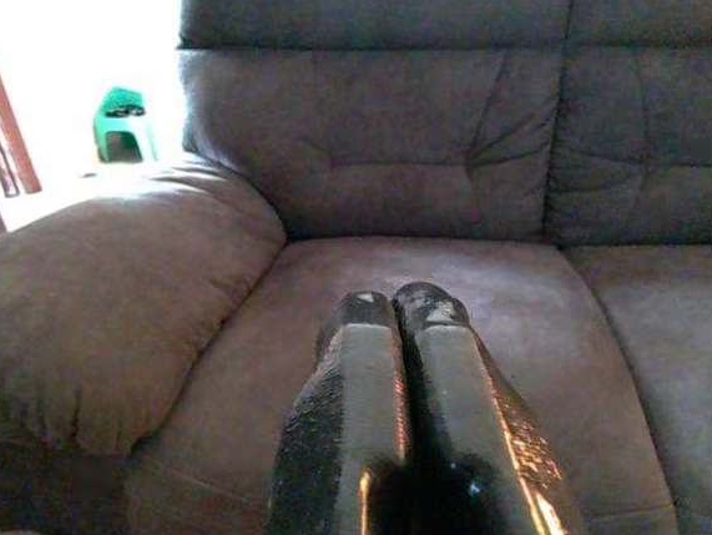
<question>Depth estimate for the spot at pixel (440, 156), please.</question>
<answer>~842 mm</answer>
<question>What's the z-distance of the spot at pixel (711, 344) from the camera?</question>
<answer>~560 mm</answer>
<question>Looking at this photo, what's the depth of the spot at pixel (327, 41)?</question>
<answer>~850 mm</answer>
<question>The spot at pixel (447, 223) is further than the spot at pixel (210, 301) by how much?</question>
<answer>~257 mm</answer>
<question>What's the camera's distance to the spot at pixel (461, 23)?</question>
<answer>~820 mm</answer>
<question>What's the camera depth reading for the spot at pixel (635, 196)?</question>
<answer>~829 mm</answer>
